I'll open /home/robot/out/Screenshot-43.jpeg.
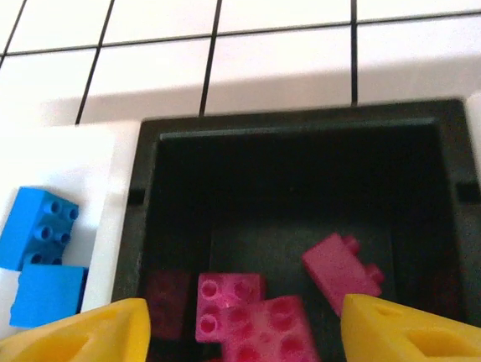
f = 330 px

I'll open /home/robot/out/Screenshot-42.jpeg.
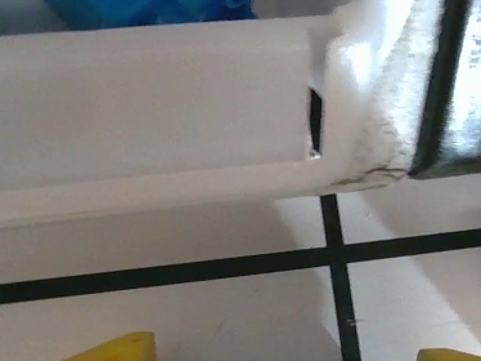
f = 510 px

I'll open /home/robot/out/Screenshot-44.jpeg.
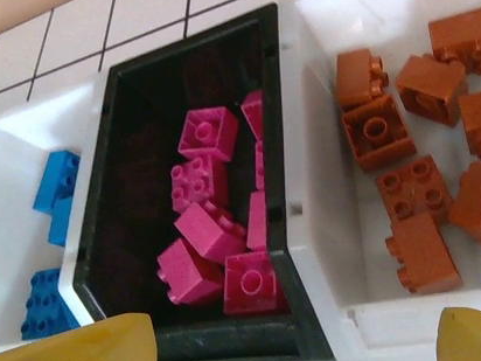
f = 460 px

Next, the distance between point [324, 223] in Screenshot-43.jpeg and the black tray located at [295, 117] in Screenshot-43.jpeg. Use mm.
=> About 77 mm
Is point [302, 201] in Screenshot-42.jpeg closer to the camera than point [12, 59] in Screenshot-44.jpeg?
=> Yes
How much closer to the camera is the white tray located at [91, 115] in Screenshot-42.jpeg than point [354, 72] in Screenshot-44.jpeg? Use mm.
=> 193 mm
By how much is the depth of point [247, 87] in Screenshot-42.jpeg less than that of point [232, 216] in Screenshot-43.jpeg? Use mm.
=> 126 mm
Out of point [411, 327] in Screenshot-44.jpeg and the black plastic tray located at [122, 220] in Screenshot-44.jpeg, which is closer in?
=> Point [411, 327] in Screenshot-44.jpeg
